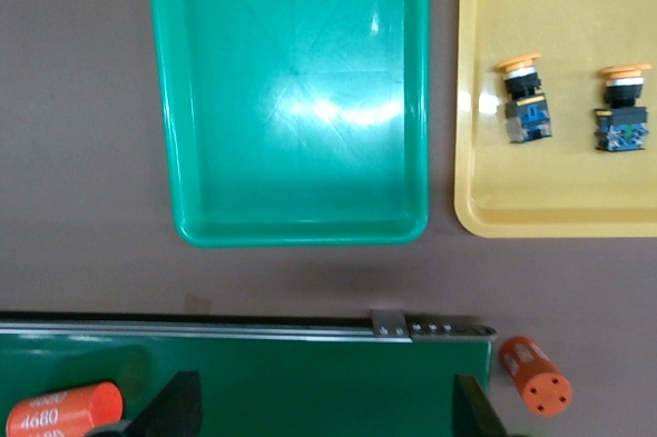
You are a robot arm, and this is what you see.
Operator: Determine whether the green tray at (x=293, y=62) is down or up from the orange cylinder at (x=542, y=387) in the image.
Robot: up
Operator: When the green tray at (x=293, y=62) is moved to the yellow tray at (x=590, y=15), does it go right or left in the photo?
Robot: right
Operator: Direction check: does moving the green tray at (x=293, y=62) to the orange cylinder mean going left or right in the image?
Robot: right
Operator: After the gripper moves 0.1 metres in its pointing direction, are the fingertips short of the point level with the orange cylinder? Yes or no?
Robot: yes
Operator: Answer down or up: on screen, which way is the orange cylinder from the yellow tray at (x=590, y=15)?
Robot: down
